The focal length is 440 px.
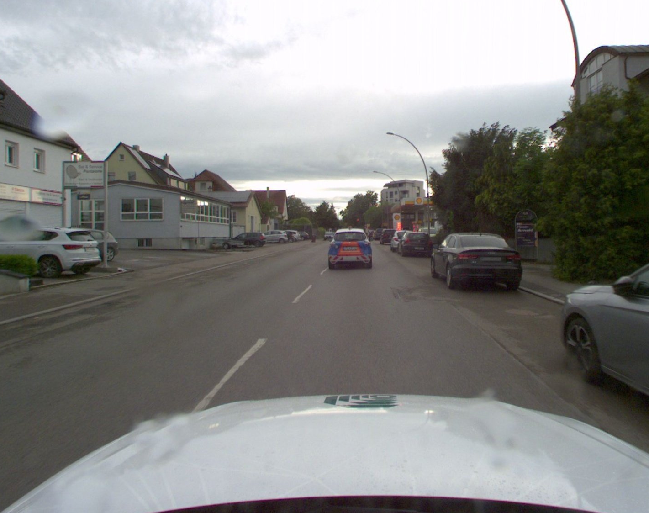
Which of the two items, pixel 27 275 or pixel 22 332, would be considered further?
pixel 27 275

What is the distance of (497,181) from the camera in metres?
20.9

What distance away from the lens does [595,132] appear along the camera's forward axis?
10.6 metres

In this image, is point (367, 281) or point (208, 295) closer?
point (208, 295)

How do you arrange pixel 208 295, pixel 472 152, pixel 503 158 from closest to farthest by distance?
1. pixel 208 295
2. pixel 503 158
3. pixel 472 152

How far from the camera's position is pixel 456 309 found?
810 centimetres

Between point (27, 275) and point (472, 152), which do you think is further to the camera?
point (472, 152)

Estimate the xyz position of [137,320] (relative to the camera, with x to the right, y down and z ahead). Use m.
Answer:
(-3.36, 1.13, 8.40)

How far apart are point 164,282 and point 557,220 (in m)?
12.3

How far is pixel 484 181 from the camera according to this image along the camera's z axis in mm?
21515

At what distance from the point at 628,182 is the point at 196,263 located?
18189 mm

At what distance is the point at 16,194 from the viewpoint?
25332 millimetres

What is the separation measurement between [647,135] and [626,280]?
852 cm

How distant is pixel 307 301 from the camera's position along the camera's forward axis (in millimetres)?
9435

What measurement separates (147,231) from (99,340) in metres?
29.6

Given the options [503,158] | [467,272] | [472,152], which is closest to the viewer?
[467,272]

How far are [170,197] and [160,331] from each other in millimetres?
29000

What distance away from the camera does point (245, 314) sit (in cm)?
838

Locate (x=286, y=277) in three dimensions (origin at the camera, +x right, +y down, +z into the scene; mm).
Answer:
(-1243, 659, 15181)

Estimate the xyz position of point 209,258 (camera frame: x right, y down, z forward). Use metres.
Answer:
(-6.30, 0.06, 25.38)

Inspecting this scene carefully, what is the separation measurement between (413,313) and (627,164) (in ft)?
22.9

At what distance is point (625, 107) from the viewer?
403 inches

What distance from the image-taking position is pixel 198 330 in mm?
7214
